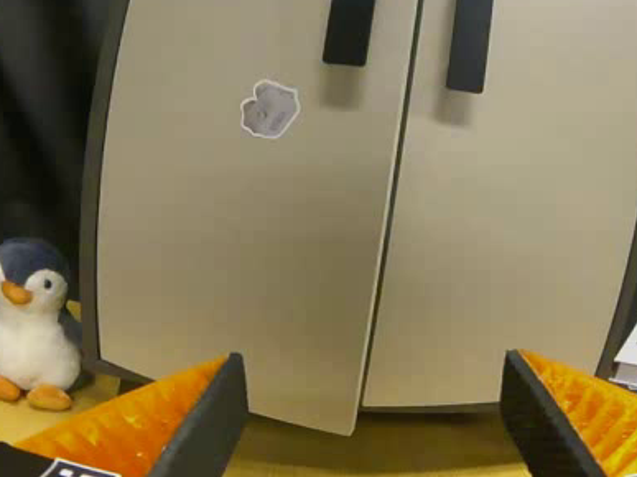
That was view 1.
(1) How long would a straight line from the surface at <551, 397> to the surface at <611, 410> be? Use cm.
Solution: 1.7 centimeters
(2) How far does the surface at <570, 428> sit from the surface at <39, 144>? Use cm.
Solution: 87.6 centimeters
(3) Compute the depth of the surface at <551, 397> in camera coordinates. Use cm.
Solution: 12.2 centimeters
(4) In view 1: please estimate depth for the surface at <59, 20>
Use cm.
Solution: 72.2 centimeters
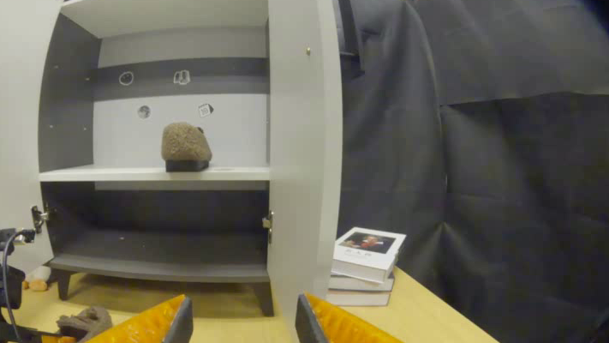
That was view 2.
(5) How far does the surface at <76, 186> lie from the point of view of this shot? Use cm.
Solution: 49.3 centimeters
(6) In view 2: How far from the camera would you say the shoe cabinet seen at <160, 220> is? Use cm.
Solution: 64.8 centimeters
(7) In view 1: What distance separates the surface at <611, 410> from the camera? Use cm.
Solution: 10.8 centimeters
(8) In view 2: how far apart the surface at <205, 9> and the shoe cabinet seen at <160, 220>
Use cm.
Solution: 63.9 centimeters
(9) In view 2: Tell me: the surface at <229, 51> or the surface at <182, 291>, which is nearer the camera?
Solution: the surface at <182, 291>
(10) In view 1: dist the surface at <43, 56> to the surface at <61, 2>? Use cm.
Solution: 10.5 centimeters
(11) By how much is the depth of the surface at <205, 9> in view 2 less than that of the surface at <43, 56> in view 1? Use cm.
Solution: 21.2 centimeters
